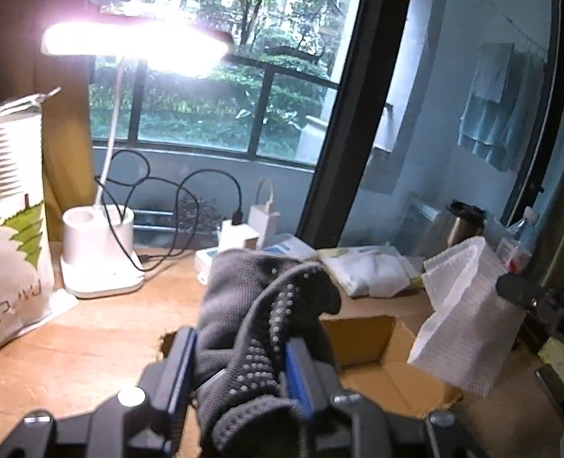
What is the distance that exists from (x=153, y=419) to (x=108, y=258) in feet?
1.074

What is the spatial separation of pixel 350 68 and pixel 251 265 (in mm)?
535

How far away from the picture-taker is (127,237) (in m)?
0.359

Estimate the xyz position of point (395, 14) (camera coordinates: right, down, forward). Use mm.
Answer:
(222, -395, 467)

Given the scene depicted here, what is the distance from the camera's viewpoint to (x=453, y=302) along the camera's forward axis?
0.721 feet

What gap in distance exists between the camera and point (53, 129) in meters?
0.290

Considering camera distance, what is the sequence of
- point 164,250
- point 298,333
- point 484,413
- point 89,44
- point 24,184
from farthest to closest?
1. point 164,250
2. point 484,413
3. point 24,184
4. point 89,44
5. point 298,333

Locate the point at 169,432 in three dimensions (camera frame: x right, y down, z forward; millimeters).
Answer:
(-27, 51, 65)

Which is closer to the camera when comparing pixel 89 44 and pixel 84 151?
pixel 89 44

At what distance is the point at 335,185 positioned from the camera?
0.598m

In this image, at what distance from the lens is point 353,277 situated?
0.482m

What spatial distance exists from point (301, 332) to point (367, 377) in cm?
26.2

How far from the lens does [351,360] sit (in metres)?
0.334

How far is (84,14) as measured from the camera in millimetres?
148

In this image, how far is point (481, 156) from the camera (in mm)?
1621

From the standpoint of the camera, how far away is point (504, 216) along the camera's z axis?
0.999 m

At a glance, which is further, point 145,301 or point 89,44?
point 145,301

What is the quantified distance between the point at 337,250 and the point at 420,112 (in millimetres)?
1926

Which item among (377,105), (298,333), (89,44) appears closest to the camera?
(298,333)

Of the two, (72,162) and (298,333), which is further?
(72,162)

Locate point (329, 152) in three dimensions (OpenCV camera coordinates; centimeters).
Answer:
(9.3, -14.8, 60.3)

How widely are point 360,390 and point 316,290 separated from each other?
0.795ft

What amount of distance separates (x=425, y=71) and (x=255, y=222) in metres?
2.035
